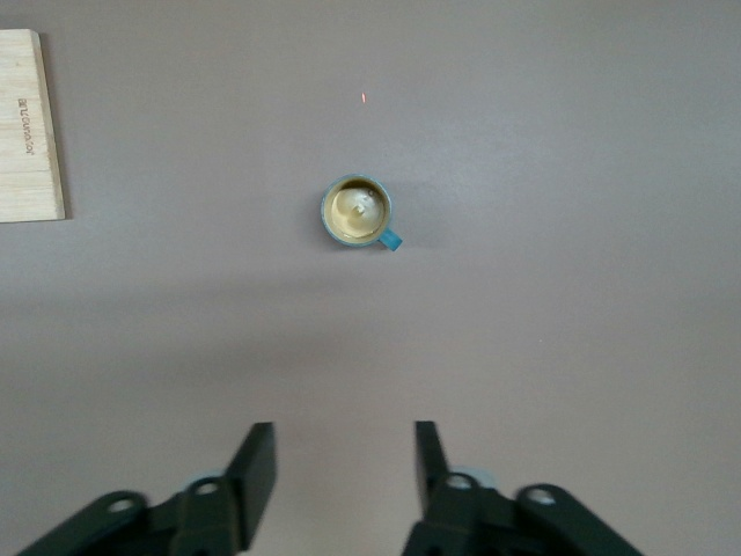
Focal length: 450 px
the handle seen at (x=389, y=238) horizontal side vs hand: Right
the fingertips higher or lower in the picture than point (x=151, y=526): Higher
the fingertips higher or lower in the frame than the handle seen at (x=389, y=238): Lower
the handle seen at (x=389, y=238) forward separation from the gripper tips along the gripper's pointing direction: 431 mm
